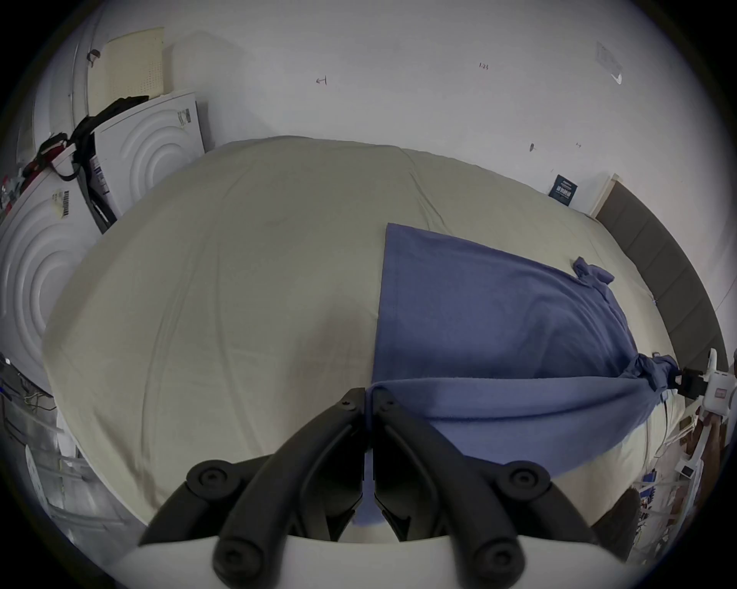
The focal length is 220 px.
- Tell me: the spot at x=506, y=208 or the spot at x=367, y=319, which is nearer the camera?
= spot at x=367, y=319
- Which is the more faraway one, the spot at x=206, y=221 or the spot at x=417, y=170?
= spot at x=417, y=170
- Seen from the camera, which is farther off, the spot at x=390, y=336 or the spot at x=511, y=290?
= spot at x=511, y=290
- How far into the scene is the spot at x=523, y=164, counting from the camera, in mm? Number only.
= 759
